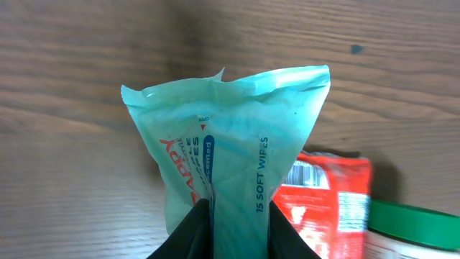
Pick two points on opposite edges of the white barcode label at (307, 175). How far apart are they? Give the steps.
Actual size ≈ 1.9 cm
Opposite edges: (306, 187), (309, 164)
Size in pixels = √((309 - 306)² + (187 - 164)²) = 23 px
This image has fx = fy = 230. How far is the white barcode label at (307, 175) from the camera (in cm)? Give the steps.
Depth = focal length · actual size / size in pixels = 230 · 1.9 / 23 = 19.0 cm
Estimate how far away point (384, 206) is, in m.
0.191
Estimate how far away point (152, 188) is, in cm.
18.7
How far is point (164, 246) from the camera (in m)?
0.059
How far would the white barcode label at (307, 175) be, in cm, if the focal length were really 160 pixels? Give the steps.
Depth = focal length · actual size / size in pixels = 160 · 1.9 / 23 = 13.2 cm
